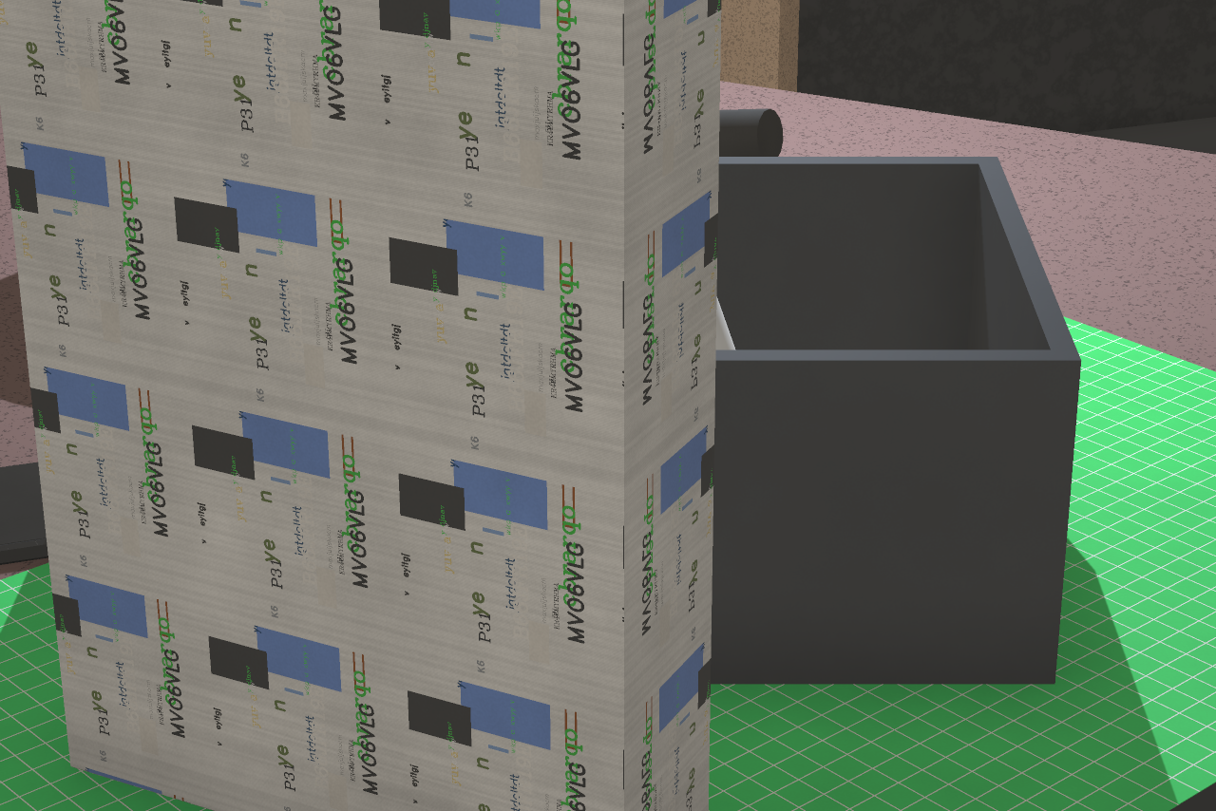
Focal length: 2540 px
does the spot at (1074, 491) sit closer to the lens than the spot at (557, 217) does no
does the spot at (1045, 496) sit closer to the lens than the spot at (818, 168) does yes
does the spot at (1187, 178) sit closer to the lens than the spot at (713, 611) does no
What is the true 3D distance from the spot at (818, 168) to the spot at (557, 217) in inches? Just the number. 13.9
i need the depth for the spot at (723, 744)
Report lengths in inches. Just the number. 32.6
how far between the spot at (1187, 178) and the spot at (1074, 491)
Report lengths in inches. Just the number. 15.2
